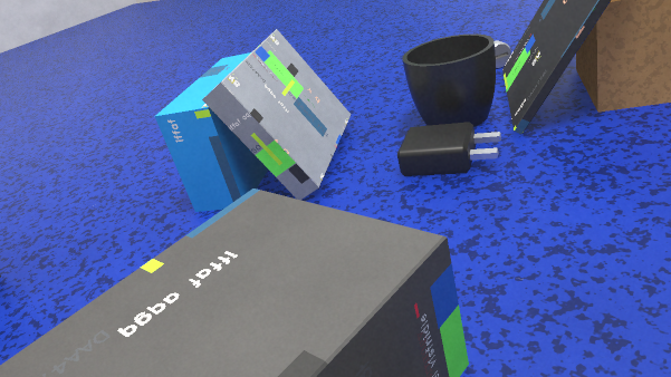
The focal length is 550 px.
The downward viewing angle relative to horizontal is 28 deg.
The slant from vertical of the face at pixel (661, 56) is 0 deg.
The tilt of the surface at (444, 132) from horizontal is 0 deg.
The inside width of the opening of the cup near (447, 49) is 5.7 centimetres.
